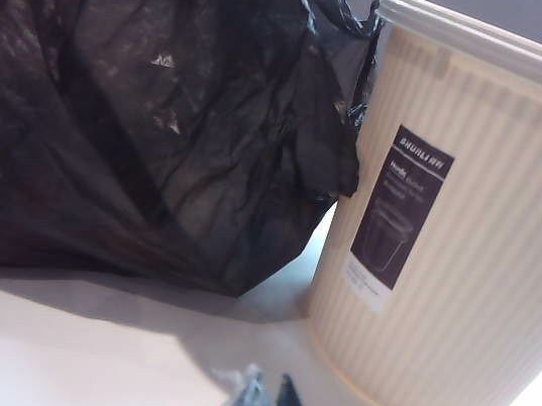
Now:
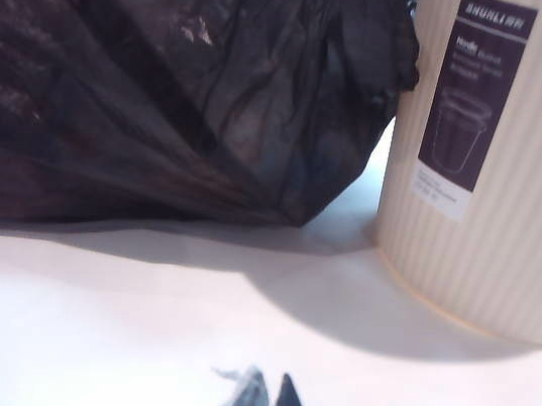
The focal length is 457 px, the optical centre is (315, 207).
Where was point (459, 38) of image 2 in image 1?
[393, 162]
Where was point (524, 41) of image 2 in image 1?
[442, 179]
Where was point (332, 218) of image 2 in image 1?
[268, 288]
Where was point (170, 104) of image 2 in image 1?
[131, 179]
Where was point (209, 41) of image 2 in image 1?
[177, 130]
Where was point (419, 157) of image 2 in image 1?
[351, 249]
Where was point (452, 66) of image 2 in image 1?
[385, 182]
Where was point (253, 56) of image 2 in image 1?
[216, 150]
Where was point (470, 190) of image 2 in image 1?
[390, 288]
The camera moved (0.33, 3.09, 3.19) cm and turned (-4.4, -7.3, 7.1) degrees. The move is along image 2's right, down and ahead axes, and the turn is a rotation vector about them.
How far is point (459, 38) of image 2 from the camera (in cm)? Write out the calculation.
Same point in image 1: (393, 162)
Lens distortion: small
With the camera's turn undone = (393, 162) rotated by (4.4, 7.3, -7.1) degrees = (447, 111)
Disparity in y = 111 - 38 = 73 px
Pixels from centre = 111 - 207 = -96 px
Depth = (focal length * move down - pixels from centre * move ahead) / disparity = (457 * 3.09 - (-96) * 3.19) / 73 = (1412.13 - (-306.24)) / 73 = 1718.37 / 73 = 23.5 cm
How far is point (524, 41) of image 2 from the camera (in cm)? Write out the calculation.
Same point in image 1: (442, 179)
Lens distortion: small
With the camera's turn undone = (442, 179) rotated by (4.4, 7.3, -7.1) degrees = (502, 121)
Disparity in y = 121 - 41 = 80 px
Pixels from centre = 121 - 207 = -86 px
Depth = (focal length * move down - pixels from centre * move ahead) / disparity = (457 * 3.09 - (-86) * 3.19) / 80 = (1412.13 - (-274.34)) / 80 = 1686.47 / 80 = 21.1 cm
